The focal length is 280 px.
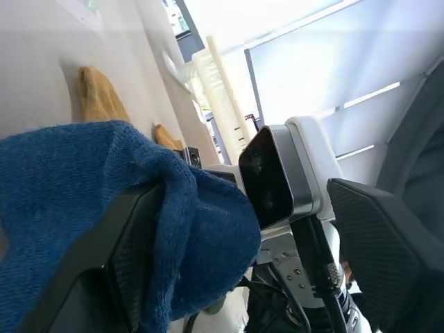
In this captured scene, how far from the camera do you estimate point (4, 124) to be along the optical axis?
0.114m

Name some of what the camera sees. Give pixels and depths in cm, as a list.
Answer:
- sock (105, 188): 10.4 cm

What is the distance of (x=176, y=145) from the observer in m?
0.354

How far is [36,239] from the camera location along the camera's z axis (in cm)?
9.7

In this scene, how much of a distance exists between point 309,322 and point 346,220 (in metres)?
0.177

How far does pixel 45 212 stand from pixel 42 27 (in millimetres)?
143

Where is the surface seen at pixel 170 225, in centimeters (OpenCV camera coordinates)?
(-1.6, 1.8, 8.5)

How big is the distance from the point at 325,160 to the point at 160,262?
0.082m

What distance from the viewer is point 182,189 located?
0.304 feet

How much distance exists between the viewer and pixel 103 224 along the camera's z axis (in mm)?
67

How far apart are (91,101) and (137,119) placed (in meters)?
0.084

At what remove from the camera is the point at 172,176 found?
3.74 inches

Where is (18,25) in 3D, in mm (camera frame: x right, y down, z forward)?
(-117, -82, 155)

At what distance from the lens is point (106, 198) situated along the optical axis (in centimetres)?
10.4

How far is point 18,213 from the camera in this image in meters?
0.098

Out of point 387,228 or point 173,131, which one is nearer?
point 387,228

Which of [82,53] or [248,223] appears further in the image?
[82,53]
